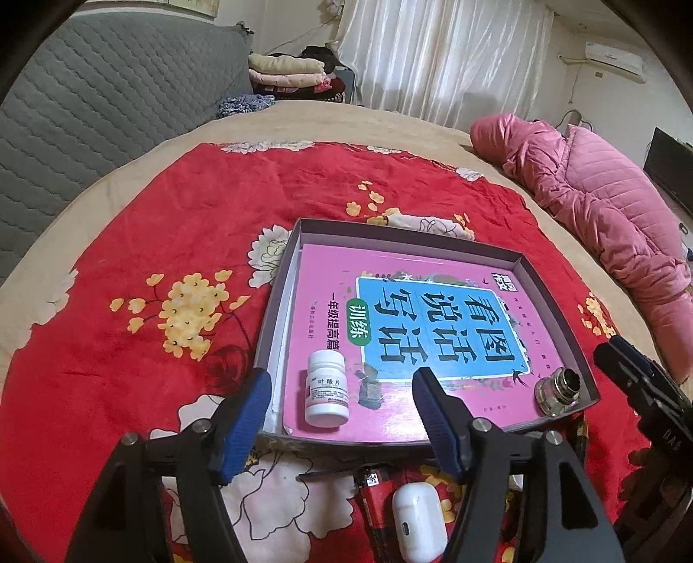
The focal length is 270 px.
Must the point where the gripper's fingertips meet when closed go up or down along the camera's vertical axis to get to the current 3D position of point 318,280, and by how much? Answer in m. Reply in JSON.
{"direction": "up", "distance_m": 0.056}

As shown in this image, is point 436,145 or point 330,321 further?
point 436,145

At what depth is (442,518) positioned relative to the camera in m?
0.12

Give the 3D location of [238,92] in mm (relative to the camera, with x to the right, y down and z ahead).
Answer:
(-577, -1152, 1025)

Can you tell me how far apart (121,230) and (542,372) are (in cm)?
52.4

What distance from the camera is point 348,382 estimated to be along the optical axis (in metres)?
0.19

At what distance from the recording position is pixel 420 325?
23.1 centimetres

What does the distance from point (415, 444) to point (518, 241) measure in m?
0.42

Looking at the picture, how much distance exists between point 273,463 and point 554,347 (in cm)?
29.9

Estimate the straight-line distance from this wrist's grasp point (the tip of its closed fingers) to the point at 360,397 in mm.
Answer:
59

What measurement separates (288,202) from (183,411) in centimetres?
28.5

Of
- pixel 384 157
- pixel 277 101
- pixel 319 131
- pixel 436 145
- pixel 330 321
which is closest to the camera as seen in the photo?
pixel 330 321

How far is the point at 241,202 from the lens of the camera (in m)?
0.33

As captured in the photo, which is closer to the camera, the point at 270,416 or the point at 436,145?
the point at 270,416

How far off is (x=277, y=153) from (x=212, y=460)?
550mm

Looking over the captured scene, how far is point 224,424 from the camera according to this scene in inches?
2.92

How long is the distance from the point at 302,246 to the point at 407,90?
8.790 ft

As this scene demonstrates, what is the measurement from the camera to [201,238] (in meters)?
0.27

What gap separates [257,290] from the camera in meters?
0.24

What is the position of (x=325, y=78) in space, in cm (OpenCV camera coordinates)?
(-11.6, -148.2, 128.5)

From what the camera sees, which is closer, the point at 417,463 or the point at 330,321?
the point at 417,463

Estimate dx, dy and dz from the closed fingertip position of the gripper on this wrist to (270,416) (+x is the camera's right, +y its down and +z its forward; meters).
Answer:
(-0.047, 0.039, 0.027)

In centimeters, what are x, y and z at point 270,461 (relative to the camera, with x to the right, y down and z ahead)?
(-4.6, 10.0, 14.2)

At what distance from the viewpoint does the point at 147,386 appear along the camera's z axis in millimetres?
151

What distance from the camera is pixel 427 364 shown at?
0.20 metres

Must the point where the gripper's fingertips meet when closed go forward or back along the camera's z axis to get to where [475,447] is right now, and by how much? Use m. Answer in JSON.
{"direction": "back", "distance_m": 0.065}

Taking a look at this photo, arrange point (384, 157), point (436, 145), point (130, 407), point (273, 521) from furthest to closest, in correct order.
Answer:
point (436, 145) → point (384, 157) → point (130, 407) → point (273, 521)
